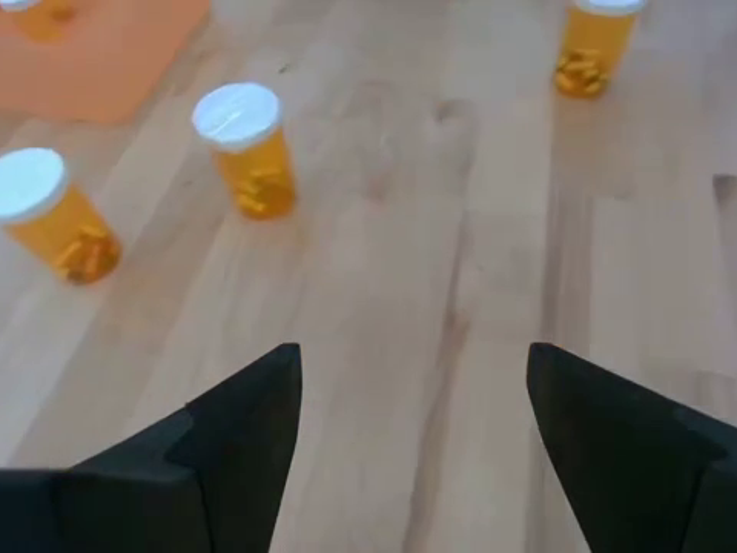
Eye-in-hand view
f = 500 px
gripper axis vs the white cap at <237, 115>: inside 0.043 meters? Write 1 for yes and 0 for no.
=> 0
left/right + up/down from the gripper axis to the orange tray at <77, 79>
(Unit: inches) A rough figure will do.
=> You'd move 8 inches left and 3 inches up.
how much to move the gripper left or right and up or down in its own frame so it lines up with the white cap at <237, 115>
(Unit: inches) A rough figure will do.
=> Shift 3 inches left and 2 inches up.
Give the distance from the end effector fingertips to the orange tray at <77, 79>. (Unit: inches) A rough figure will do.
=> Distance is 13 inches.
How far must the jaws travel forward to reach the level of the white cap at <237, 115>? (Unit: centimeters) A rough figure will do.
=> I'd say 17 centimeters.
